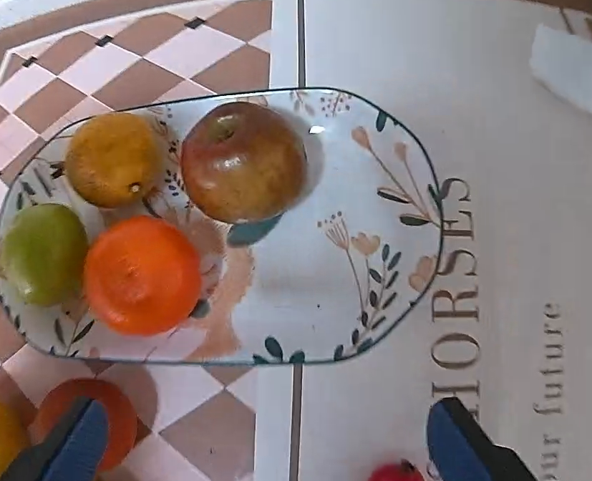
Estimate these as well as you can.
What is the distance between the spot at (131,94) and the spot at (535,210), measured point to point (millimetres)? 292 millimetres.
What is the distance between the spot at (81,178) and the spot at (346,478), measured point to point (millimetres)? 222 millimetres.
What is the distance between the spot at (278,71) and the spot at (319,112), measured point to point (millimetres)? 62 millimetres.
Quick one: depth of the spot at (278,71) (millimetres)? 296 millimetres.
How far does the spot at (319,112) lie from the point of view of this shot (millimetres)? 259 millimetres.
